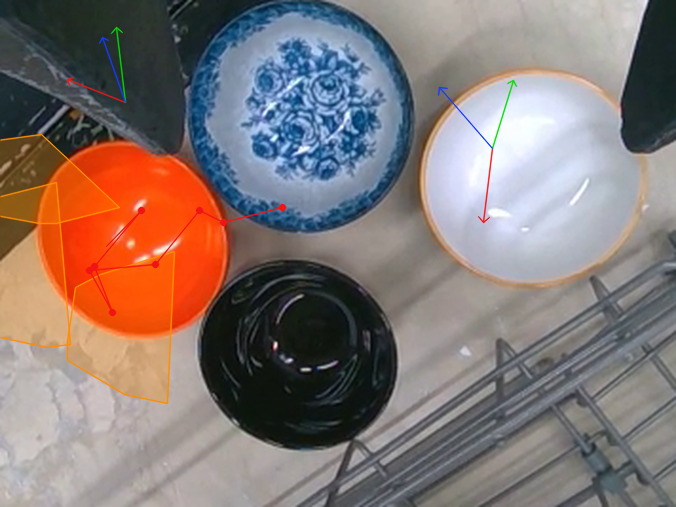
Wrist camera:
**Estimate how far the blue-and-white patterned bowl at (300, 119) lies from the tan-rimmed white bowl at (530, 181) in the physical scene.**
13.5 cm

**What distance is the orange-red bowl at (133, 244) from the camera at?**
44.7 cm

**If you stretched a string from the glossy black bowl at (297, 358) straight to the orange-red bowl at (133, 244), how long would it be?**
12.0 cm

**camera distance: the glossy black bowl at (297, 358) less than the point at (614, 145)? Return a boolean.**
false

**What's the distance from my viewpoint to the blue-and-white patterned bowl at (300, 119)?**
42.9 cm

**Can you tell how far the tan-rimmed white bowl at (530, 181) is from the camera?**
40.7 cm

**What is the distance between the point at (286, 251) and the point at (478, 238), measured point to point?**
12.1 cm

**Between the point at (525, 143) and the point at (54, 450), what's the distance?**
38.6 cm

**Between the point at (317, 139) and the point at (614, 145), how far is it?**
16.3 cm

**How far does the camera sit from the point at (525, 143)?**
40.3 cm

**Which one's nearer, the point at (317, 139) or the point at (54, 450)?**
the point at (317, 139)

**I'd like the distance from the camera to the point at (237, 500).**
51.0 cm

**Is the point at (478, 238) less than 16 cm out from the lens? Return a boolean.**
false

